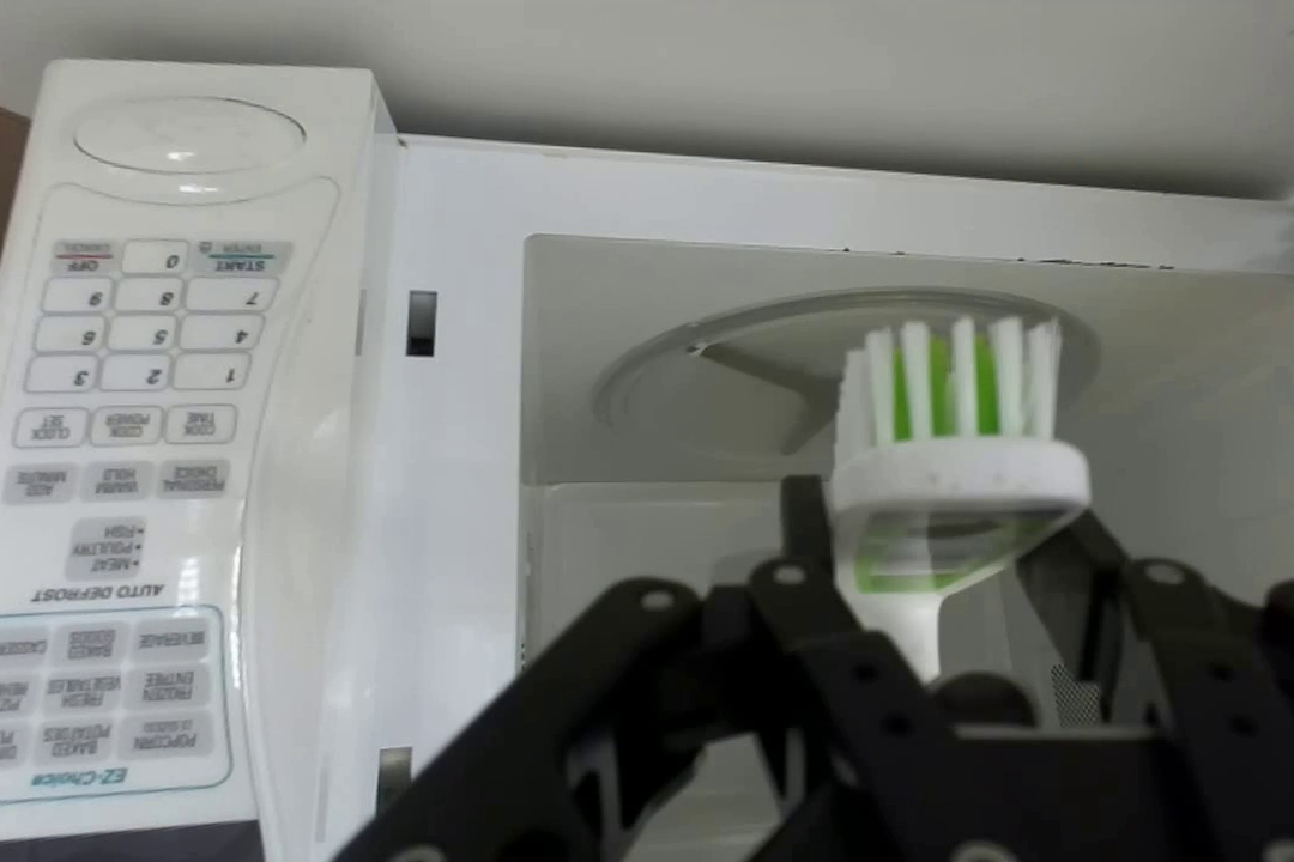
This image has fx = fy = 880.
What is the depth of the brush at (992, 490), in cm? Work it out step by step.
Actual size ≈ 4.3 cm
Opposite edges: (828, 512), (1090, 477)
Apparent size = √((1090 - 828)² + (512 - 477)²) = 264 px
Depth = focal length · actual size / apparent size = 880 · 4.3 / 264 = 14.3 cm
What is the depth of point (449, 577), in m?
0.262
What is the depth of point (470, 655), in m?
0.255
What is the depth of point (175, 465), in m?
0.236
